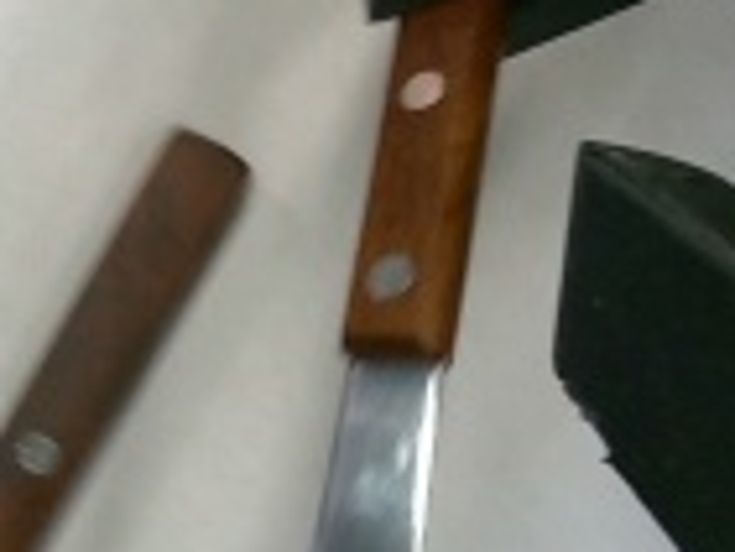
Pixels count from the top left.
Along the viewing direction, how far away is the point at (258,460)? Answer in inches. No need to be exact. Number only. 8
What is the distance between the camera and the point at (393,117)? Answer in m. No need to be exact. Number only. 0.16
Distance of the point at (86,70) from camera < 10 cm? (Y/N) N
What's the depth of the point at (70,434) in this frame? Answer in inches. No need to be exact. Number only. 7
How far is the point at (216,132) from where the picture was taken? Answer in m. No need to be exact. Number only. 0.20
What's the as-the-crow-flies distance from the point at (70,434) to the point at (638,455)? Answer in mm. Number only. 99
